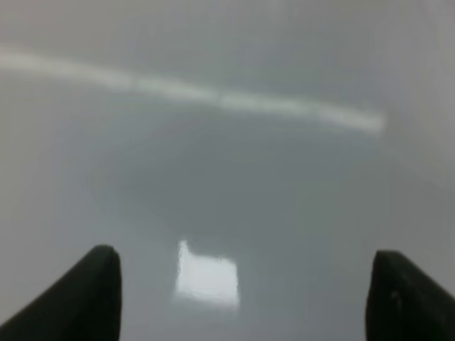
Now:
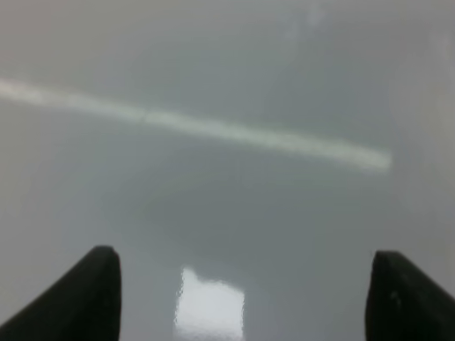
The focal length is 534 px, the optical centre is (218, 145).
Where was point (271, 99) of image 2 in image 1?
[260, 65]
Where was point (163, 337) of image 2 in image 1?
[159, 310]
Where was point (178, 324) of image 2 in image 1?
[174, 297]
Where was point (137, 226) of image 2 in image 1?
[128, 202]
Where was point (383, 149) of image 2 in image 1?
[377, 113]
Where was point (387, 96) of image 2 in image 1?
[381, 58]
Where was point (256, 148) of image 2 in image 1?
[247, 117]
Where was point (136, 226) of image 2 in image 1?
[127, 202]
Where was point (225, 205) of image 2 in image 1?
[217, 177]
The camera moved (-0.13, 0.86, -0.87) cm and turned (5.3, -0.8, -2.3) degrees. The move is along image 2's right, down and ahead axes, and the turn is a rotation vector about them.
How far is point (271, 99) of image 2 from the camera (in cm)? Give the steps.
Match in image 1: (260, 65)
Lens distortion: small
Without the rotation = (260, 65) rotated by (-5.3, 0.8, 2.3) degrees = (269, 117)
Parallax in y = 117 − 99 = 18 px
Pixels from centre = 117 − 145 = -28 px
Depth = (focal length × move down − pixels from centre × move ahead) / parallax = (534 × 0.86 − (-28) × (-0.87)) / 18 = (459.24 − 24.36) / 18 = 434.88 / 18 = 24.2 cm
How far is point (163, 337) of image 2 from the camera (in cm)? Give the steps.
Match in image 1: (159, 310)
Lens distortion: small
Without the rotation = (159, 310) rotated by (-5.3, 0.8, 2.3) degrees = (157, 363)
Parallax in y = 363 − 337 = 26 px
Pixels from centre = 363 − 145 = 218 px
Depth = (focal length × move down − pixels from centre × move ahead) / parallax = (534 × 0.86 − 218 × (-0.87)) / 26 = (459.24 − (-189.66)) / 26 = 648.9 / 26 = 25.0 cm
